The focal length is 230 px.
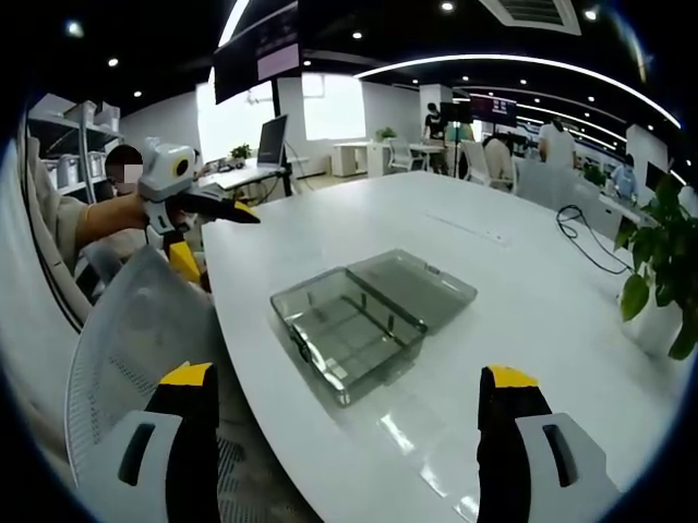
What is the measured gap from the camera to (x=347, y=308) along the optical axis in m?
0.328

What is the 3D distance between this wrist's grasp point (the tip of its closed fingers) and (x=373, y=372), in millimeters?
75

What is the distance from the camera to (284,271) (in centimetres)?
42.3

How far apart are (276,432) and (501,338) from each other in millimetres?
294

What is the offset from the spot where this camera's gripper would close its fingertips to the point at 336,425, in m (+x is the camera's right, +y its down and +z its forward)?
(-0.017, 0.093, 0.060)

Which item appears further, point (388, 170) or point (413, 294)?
point (388, 170)

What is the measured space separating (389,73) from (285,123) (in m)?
5.512

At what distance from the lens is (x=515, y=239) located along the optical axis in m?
0.486

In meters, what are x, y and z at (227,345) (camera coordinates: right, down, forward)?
(-0.169, 0.110, 0.273)

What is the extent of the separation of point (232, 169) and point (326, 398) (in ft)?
10.221

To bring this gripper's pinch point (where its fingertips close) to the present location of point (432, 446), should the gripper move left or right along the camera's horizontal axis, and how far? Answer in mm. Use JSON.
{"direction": "right", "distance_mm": 73}

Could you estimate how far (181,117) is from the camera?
118.34 inches

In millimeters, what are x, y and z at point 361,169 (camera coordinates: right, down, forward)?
(258, -2132, 4738)

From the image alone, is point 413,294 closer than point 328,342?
No

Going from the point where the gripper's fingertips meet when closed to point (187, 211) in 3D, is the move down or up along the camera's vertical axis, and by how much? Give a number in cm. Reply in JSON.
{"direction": "up", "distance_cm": 14.1}

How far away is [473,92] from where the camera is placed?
4.155 m

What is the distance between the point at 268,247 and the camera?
511 mm

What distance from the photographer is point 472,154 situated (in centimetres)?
180.3

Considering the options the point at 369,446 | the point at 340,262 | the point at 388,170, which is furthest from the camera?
the point at 388,170

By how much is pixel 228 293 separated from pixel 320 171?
522.6 centimetres

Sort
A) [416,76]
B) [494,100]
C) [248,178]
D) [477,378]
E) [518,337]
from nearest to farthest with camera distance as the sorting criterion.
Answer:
[477,378], [518,337], [248,178], [494,100], [416,76]

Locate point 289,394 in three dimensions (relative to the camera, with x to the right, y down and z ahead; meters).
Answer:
(-0.065, 0.139, 0.216)

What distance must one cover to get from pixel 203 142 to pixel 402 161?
12.982 feet

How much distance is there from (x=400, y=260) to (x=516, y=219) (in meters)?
0.535

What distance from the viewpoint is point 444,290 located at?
309mm

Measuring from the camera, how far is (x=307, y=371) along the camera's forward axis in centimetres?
24.3
